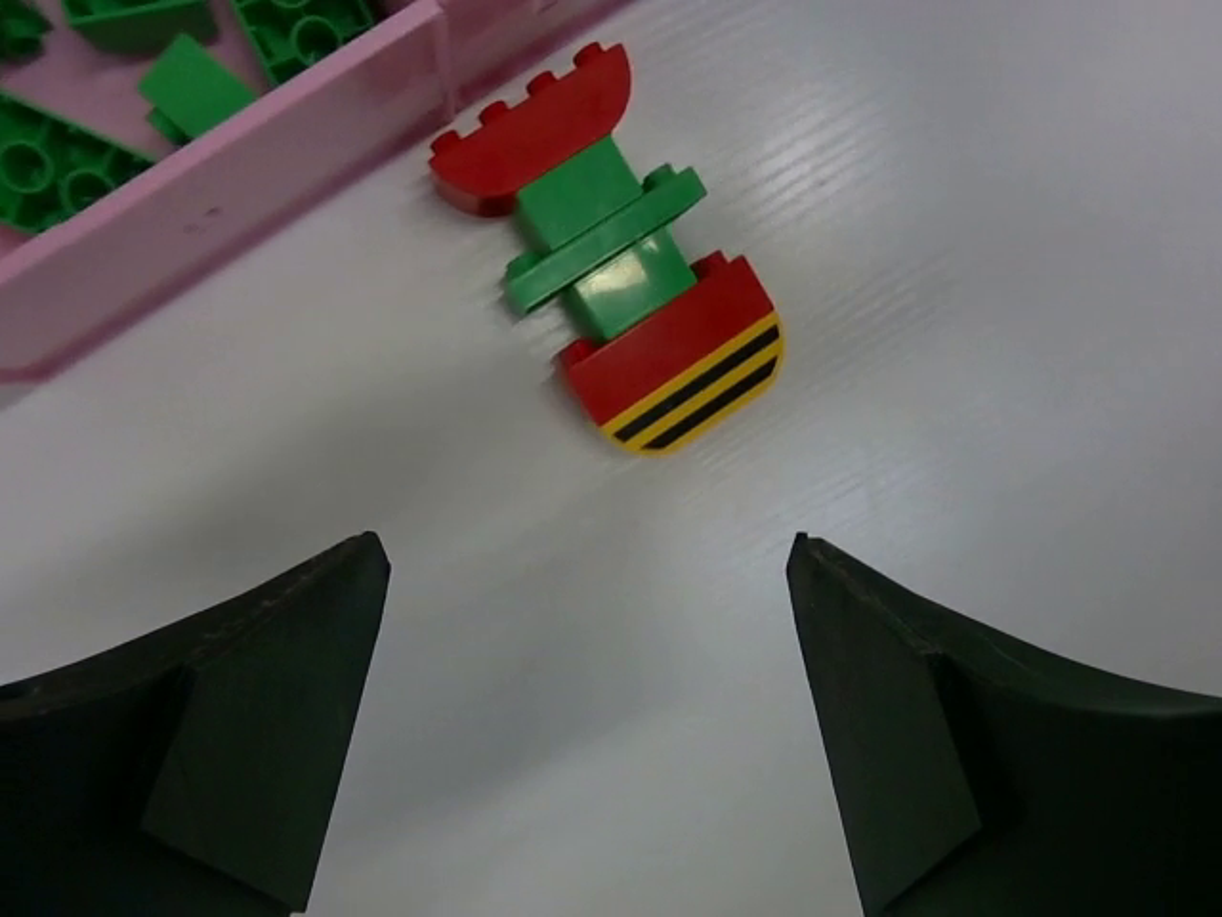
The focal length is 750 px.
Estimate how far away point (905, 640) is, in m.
0.09
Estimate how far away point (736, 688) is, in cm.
26.7
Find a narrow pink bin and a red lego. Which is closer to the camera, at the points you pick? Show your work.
Narrow pink bin: pixel (79, 281), depth ~ 17.5 cm
Red lego: pixel (482, 170), depth ~ 20.4 cm
Compare the depths: 17.5 < 20.4
Closer to the camera: narrow pink bin
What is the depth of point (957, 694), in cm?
7.7
